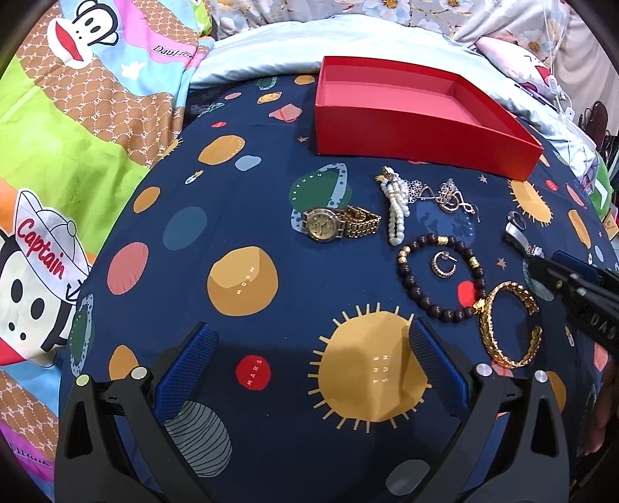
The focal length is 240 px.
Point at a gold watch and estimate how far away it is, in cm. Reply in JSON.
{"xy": [323, 224], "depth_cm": 14.9}
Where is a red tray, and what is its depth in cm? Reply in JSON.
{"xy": [430, 121], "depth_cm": 15.5}
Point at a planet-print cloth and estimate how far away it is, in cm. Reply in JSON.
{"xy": [312, 402], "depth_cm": 10.3}
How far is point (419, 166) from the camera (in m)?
0.19
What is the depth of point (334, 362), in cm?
11.4
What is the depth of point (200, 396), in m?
0.10
